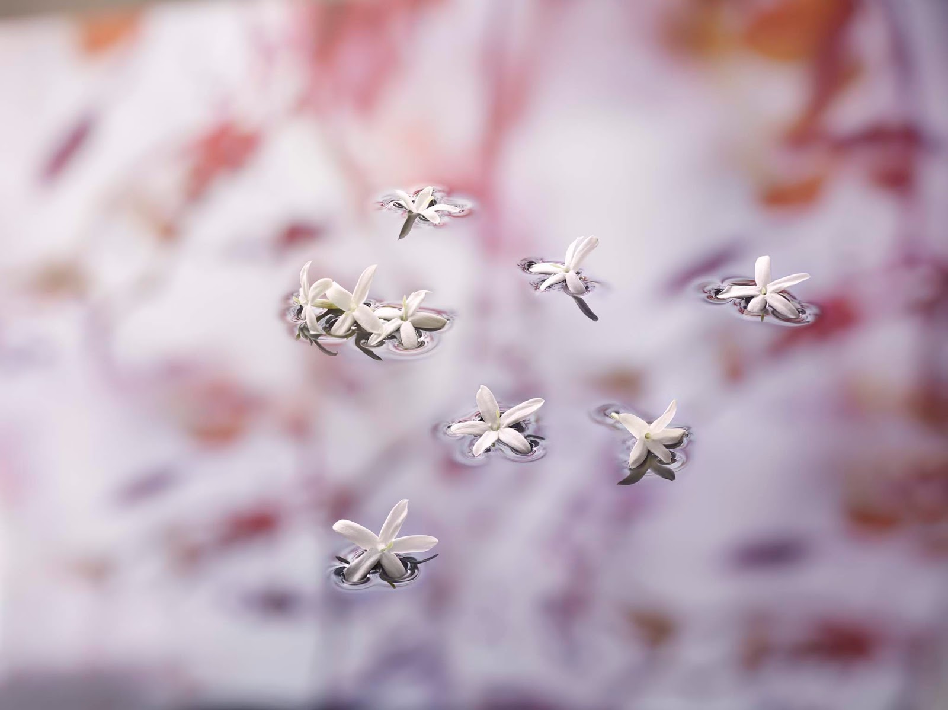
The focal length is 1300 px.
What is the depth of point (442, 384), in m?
0.336
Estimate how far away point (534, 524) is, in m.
0.309
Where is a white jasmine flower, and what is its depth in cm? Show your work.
Location: (382, 544)
Opposite edges: (345, 569), (436, 537)
Span in pixels = sqrt((436 - 345)**2 + (569 - 537)**2) = 96 px
Actual span ~ 2.2 cm
Depth = focal length * actual span / span in pixels = 1300 * 2.2 / 96 = 29.8 cm
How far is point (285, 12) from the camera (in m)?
0.416
